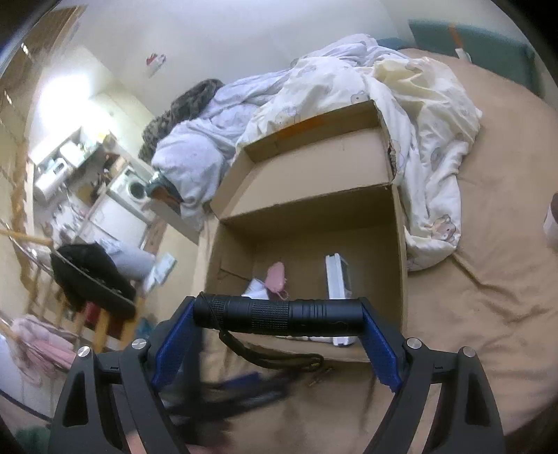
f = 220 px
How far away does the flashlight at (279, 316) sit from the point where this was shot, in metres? ~0.10 m
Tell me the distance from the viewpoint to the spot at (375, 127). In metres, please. ~0.30 m
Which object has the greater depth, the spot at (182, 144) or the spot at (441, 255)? The spot at (182, 144)
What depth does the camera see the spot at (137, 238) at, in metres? ~2.40 m
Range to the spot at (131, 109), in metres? ~2.42 m
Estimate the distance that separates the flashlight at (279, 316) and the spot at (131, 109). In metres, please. ~4.03 m
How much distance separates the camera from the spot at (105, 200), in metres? ~2.03 m
